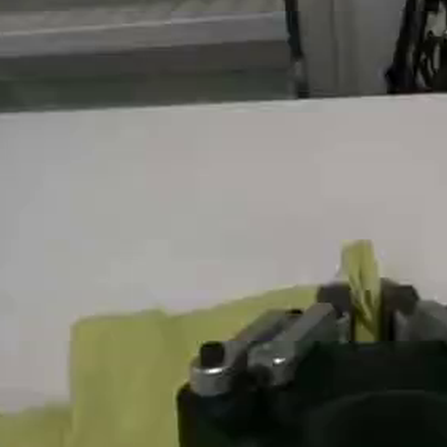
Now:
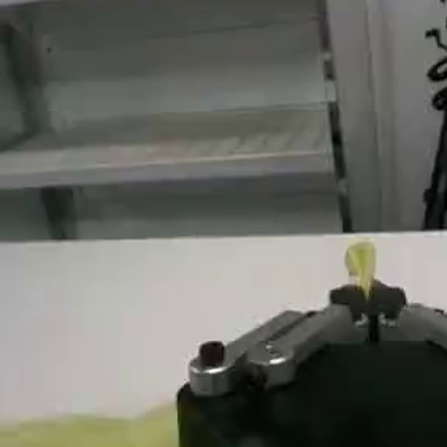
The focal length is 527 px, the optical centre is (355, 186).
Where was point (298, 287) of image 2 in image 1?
[253, 168]
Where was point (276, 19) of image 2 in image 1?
out of view
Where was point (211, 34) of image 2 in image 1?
out of view
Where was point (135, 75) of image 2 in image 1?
out of view
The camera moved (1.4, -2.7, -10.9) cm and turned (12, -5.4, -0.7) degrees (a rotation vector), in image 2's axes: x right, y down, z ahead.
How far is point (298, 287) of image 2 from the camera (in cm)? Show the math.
Match in image 1: (253, 168)
Lens distortion: small
Without the rotation = (253, 168) rotated by (-12, 5.4, 0.7) degrees = (302, 278)
Disparity in y = 278 - 287 = -9 px, too small to triangulate
Depth by eye ≈ 44.4 cm
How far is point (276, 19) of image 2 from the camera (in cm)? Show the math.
Match in image 1: out of view, so can't triangulate
Depth by eye ≈ 129.4 cm
